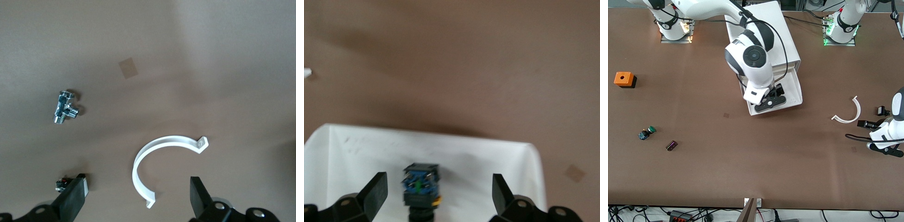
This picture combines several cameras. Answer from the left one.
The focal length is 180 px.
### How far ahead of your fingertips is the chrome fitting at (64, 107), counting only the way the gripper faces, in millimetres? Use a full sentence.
For the fingertips to be even with the chrome fitting at (64, 107), the arm must advance 150 mm.

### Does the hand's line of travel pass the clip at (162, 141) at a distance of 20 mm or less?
nope

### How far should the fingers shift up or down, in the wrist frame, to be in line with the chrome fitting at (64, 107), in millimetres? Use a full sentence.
Relative to where the jaws point in the wrist view, the chrome fitting at (64, 107) is 59 mm up.

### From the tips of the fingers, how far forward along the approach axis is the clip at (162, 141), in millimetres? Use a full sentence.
Ignoring sideways offset, the clip at (162, 141) is ahead of the fingertips along the approach axis by 176 mm.

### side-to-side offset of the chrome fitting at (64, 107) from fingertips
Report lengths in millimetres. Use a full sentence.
The horizontal offset in the image from the tool tip to the chrome fitting at (64, 107) is 137 mm to the left.

